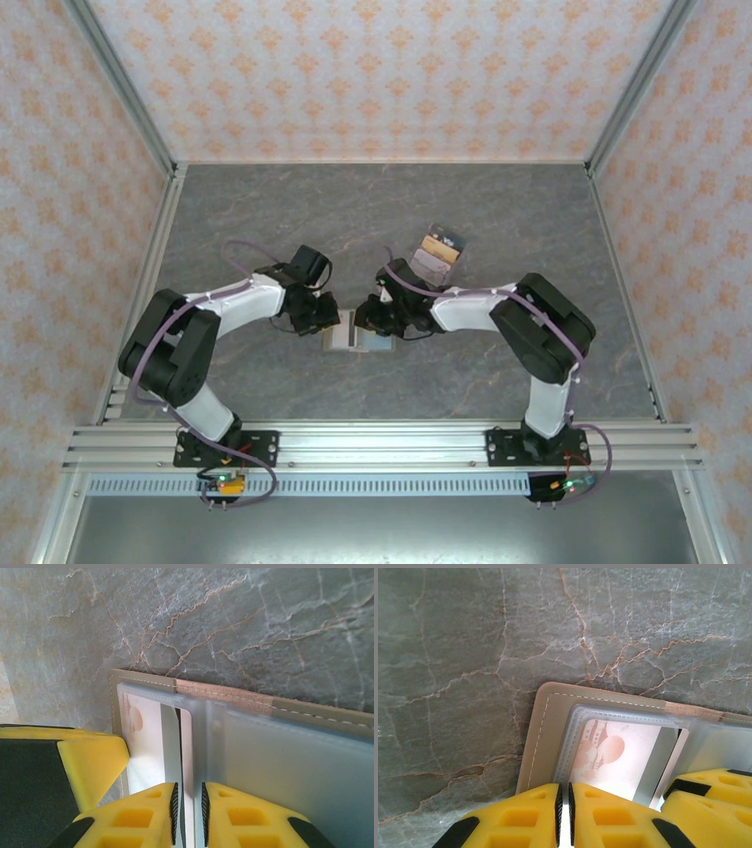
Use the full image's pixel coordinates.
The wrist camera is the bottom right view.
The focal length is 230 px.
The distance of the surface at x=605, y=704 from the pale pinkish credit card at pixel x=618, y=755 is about 0.025 m.
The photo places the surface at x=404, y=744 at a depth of 0.072 m.
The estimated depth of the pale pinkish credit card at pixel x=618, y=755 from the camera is 0.097 m.
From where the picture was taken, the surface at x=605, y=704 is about 0.087 m away.
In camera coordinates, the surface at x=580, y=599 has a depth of 0.074 m.
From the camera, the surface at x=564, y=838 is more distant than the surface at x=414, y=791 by 0.026 m.
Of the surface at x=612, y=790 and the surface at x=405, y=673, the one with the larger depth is the surface at x=612, y=790.
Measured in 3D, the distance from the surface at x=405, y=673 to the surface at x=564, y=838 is 0.093 m.
